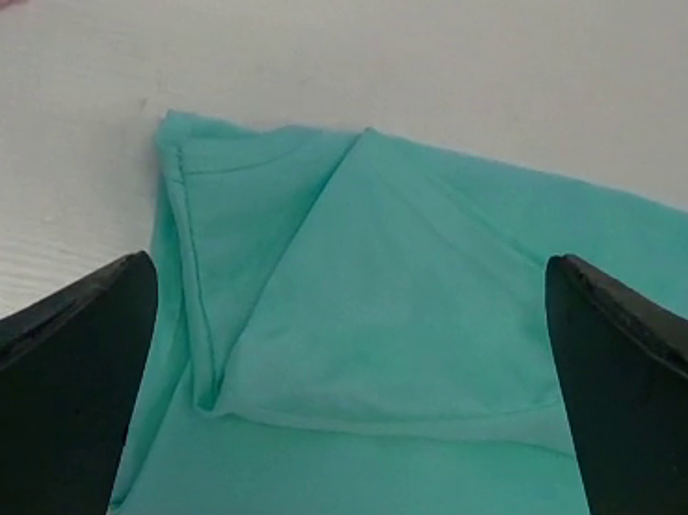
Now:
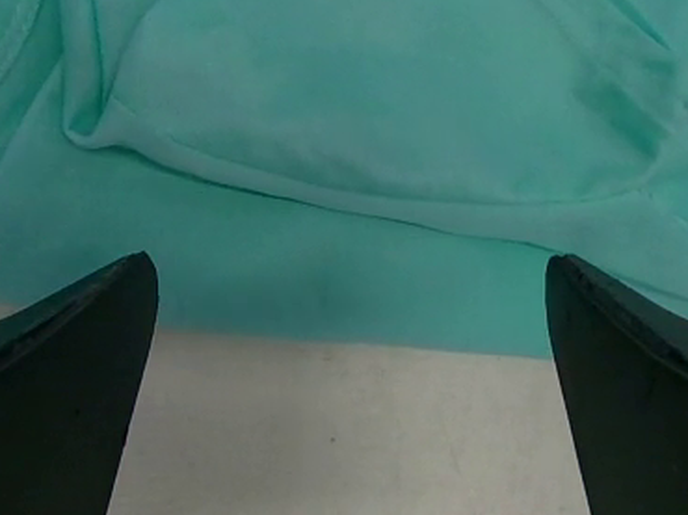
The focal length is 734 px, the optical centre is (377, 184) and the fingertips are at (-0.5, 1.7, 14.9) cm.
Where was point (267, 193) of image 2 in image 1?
[322, 430]
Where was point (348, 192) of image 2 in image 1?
[374, 422]
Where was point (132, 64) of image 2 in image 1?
[235, 364]
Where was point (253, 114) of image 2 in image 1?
[308, 382]
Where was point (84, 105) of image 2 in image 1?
[205, 390]
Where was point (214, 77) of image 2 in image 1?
[283, 362]
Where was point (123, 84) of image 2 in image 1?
[230, 377]
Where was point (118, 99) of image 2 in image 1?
[227, 386]
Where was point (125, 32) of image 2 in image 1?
[228, 344]
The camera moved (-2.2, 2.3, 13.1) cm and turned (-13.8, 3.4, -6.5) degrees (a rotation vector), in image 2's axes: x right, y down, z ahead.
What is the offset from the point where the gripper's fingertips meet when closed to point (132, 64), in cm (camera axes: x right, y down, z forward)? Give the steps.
Same point in image 1: (235, 364)
Lens distortion: small
Corrected for the turn = (235, 364) rotated by (13.8, -3.4, 6.5) degrees = (184, 166)
Disparity in y = 166 - 64 = 102 px
Pixels from centre = 166 - 184 = -18 px
Depth = (focal length * move down - pixels from centre * move ahead) / disparity = (734 * 2.3 - (-18) * 13.1) / 102 = (1688.2 - (-235.8)) / 102 = 1924 / 102 = 18.9 cm
Right of the camera = (x - centre x) * depth / focal length = (132 - 377) * 18.9 / 734 = -6.3 cm
Down from the camera = (y - centre y) * depth / focal length = (64 - 184) * 18.9 / 734 = -3.1 cm
From the fingertips = (right, down, depth) - fingertips = (-6.3, -3.1, 18.9) - (-0.5, 1.7, 14.9) = (-5.8, -4.8, 4.0) cm
Would closing now pinch that exact spot? no
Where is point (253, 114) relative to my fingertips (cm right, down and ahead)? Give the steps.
Same point in image 1: (308, 382)
Lens distortion: small
Corrected for the turn = (308, 382) rotated by (13.8, -3.4, 6.5) degrees = (255, 191)
Disparity in y = 191 - 114 = 77 px
Pixels from centre = 191 - 184 = 7 px
Depth = (focal length * move down - pixels from centre * move ahead) / disparity = (734 * 2.3 - 7 * 13.1) / 77 = (1688.2 - 91.7) / 77 = 1596.5 / 77 = 20.7 cm
Right of the camera = (x - centre x) * depth / focal length = (253 - 377) * 20.7 / 734 = -3.5 cm
Down from the camera = (y - centre y) * depth / focal length = (114 - 184) * 20.7 / 734 = -2.0 cm
From the fingertips = (right, down, depth) - fingertips = (-3.5, -2.0, 20.7) - (-0.5, 1.7, 14.9) = (-3.0, -3.7, 5.8) cm
Would closing now pinch that exact spot? no
